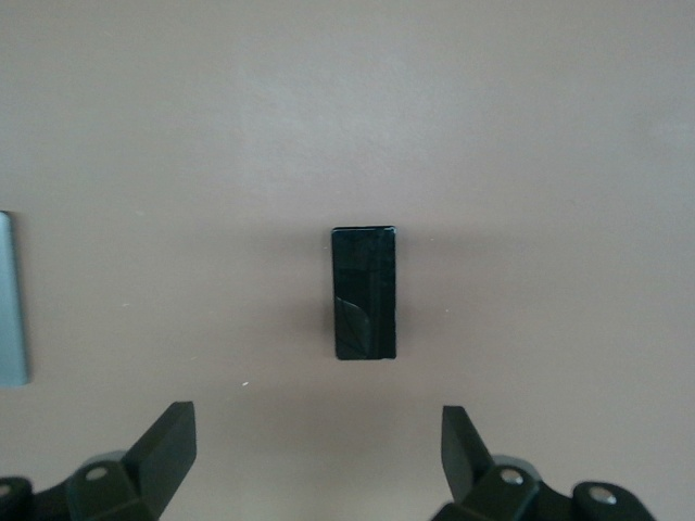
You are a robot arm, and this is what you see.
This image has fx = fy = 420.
Along the camera's viewing axis, the point at (184, 497) is 54 cm out.
The estimated depth of the point at (679, 61) from the camera is 44 cm.
The point at (251, 473) lies at roughly 54 cm from the camera.
